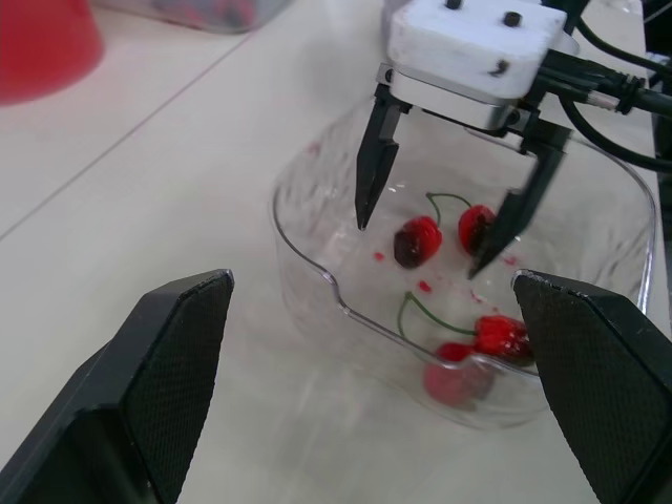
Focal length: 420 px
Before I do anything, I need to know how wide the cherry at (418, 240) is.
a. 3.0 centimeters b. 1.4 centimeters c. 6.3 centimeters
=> a
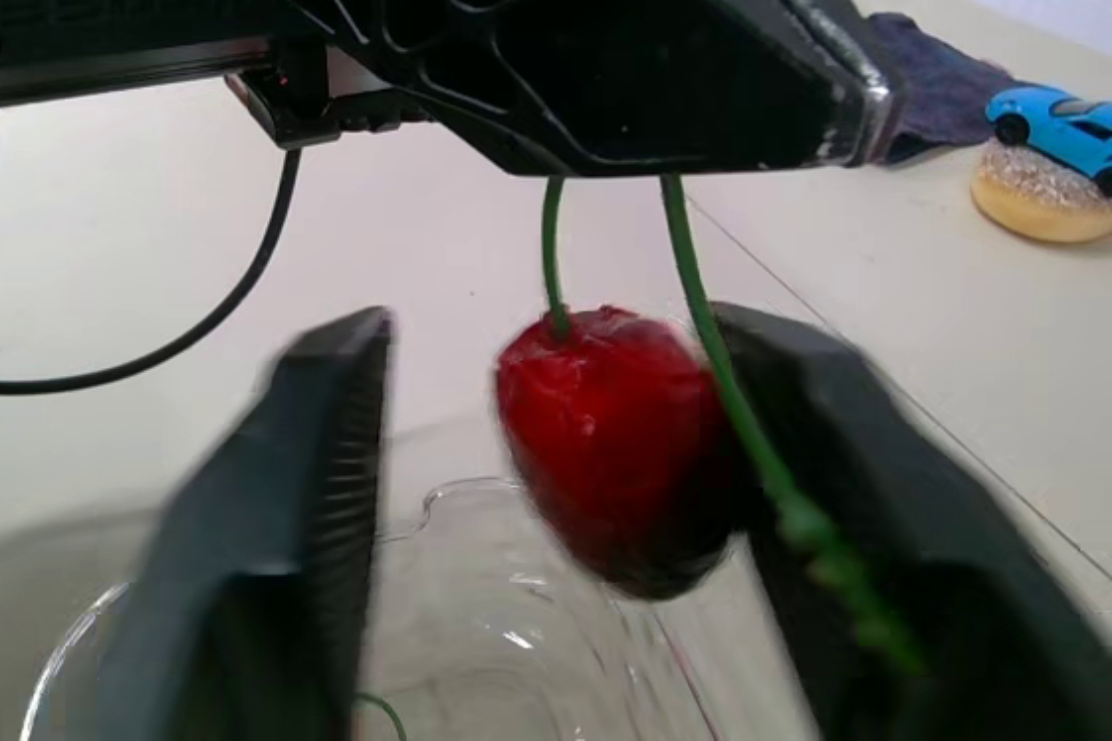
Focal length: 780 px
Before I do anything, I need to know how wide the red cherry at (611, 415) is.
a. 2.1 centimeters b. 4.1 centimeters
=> a
